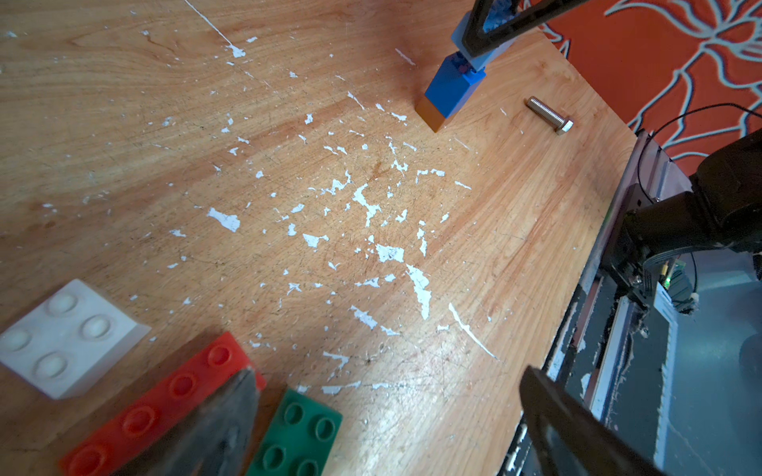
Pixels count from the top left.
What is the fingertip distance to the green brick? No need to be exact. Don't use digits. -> Seven centimetres
